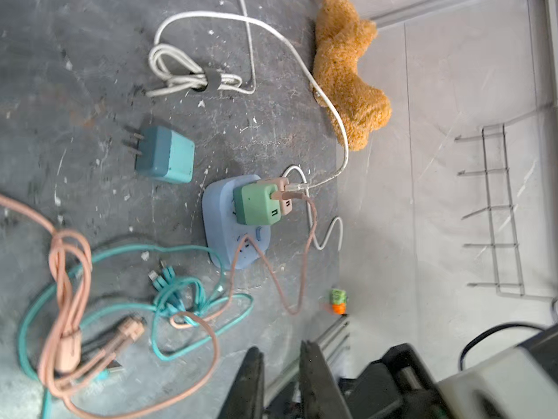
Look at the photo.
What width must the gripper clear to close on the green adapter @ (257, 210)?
about 5.1 centimetres

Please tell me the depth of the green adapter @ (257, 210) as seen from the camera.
about 31.9 centimetres

